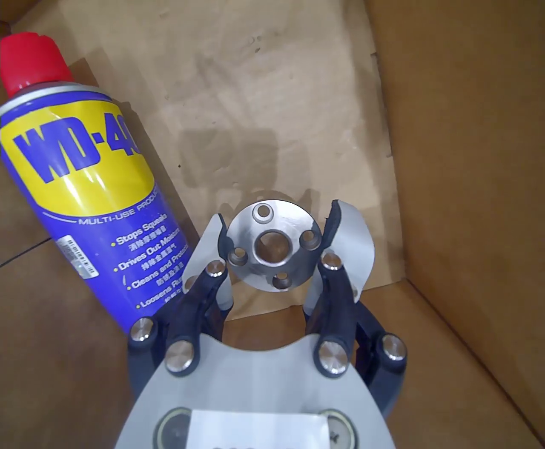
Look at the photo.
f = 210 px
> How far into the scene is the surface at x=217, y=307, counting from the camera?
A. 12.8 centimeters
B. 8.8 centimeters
B.
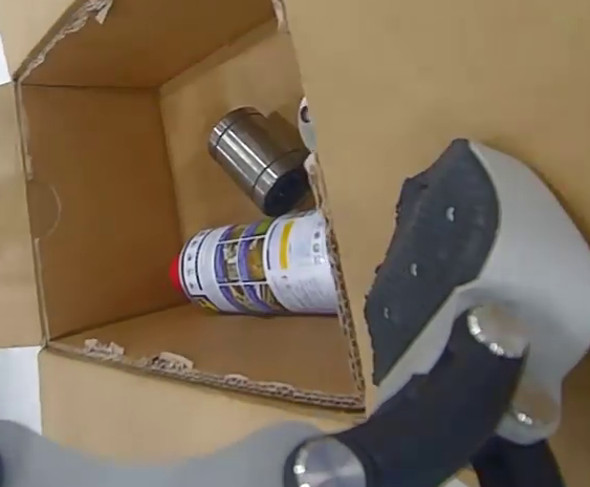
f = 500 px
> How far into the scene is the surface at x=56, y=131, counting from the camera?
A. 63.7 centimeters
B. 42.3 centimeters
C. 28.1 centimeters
B.
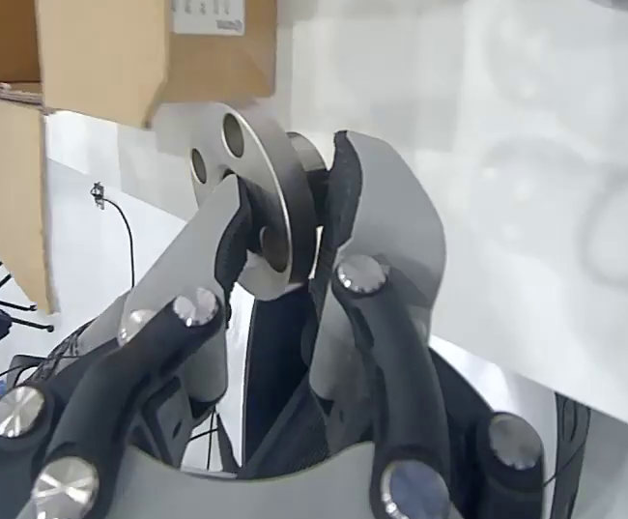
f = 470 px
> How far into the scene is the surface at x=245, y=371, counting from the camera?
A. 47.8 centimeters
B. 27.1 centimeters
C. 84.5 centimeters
C.
